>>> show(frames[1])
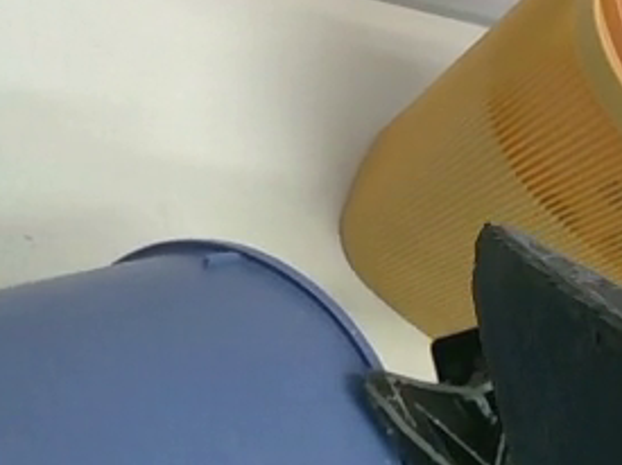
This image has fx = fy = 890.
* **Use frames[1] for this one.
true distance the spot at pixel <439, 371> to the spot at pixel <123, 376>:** 10 inches
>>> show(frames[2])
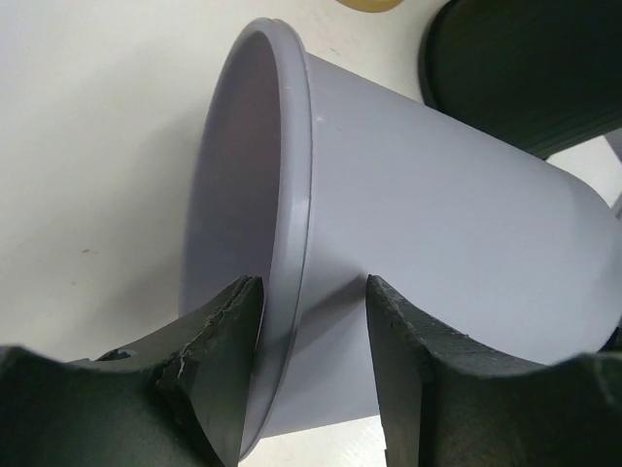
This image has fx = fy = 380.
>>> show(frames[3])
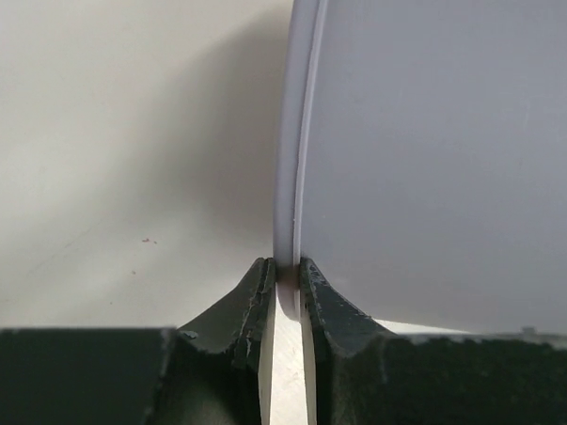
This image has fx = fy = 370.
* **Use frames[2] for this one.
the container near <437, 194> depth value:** 7 inches
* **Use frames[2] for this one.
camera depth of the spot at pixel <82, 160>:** 13 inches
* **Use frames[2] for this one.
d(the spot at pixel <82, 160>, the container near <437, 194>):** 12 inches
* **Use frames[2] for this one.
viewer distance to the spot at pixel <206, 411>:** 3 inches
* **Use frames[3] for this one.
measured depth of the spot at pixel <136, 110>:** 12 inches
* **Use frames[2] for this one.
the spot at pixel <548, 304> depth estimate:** 8 inches
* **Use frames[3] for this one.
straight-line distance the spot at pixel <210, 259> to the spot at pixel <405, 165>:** 8 inches
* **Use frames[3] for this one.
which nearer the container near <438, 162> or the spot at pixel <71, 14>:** the container near <438, 162>
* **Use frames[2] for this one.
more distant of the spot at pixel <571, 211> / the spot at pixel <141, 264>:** the spot at pixel <141, 264>
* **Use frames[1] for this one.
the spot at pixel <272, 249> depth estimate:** 28 inches
